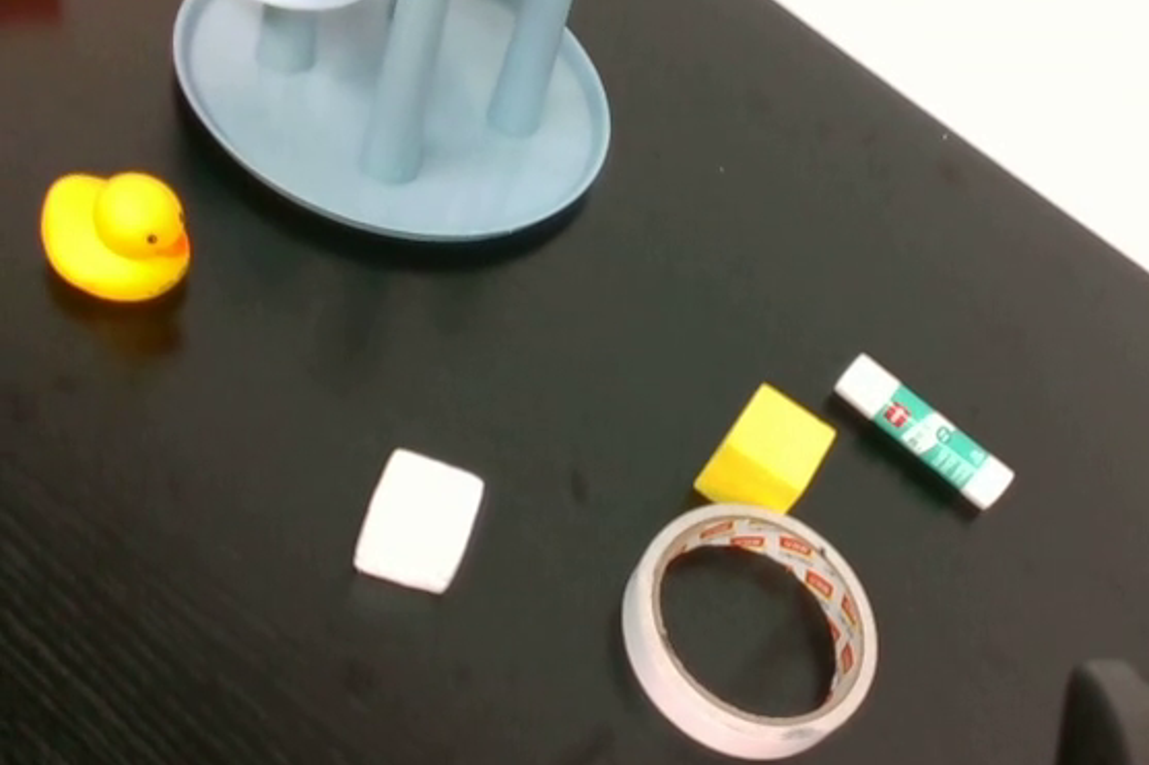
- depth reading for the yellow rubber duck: 44.4 cm
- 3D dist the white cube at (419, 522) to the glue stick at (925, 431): 23.0 cm
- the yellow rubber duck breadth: 5.0 cm
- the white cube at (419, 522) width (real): 3.5 cm
